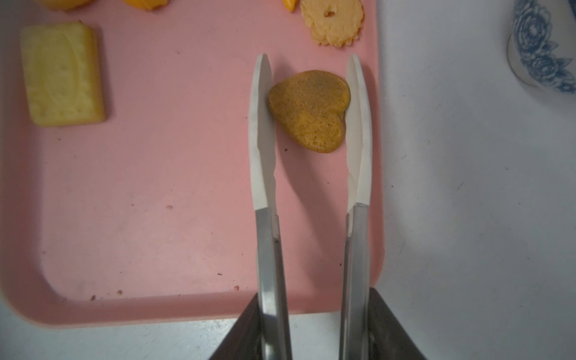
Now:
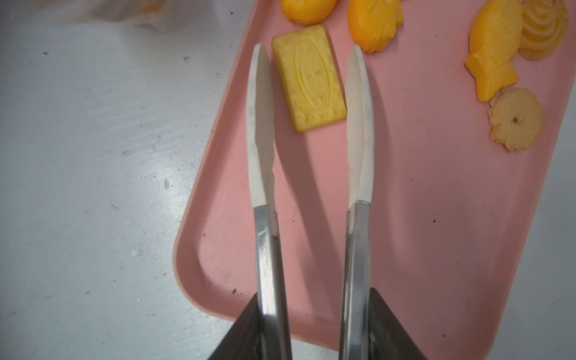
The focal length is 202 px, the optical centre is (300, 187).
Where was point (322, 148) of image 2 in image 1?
[139, 115]
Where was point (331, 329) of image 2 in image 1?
[202, 295]
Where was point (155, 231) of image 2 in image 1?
out of view
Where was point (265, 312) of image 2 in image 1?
on the gripper
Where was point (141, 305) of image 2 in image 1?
out of view
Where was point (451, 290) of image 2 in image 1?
[325, 208]
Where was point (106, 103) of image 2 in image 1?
out of view
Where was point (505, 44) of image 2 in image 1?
out of view
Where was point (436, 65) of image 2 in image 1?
out of view
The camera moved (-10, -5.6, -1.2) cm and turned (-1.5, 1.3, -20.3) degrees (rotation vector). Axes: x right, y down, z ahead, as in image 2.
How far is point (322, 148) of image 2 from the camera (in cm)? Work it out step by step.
Match in image 1: (139, 115)
Lens distortion: small
With the camera's turn undone = (139, 115) rotated by (1.5, -1.3, 20.3) degrees = (167, 54)
Disparity in x = 167 - 322 = -155 px
Pixels from centre = 167 - 300 = -133 px
Depth = (focal length * move right - pixels from centre * move ahead) / disparity = (202 * (-10) - (-133) * (-1.2)) / (-155) = (-2020 - 159.6) / (-155) = -2179.6 / (-155) = 14.1 cm
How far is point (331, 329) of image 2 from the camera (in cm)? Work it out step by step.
Match in image 1: (202, 295)
Lens distortion: small, but non-square pixels can throw off triangulation
Estimated depth ~ 13.6 cm
